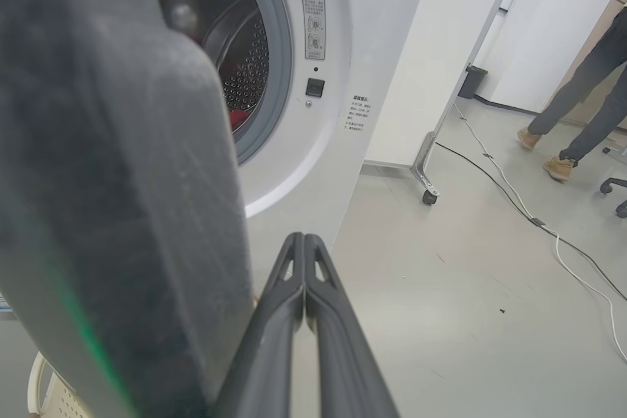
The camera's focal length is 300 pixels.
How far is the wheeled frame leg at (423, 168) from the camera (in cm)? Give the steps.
Real size ≈ 24.1 cm
Edges: (422, 144), (426, 203)
Apparent size = √((426 - 422)² + (203 - 144)²) = 59 px
Depth = focal length · real size / apparent size = 300 · 24.1 / 59 = 122.5 cm
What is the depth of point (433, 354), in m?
0.635
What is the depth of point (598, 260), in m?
1.098
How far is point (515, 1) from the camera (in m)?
2.488
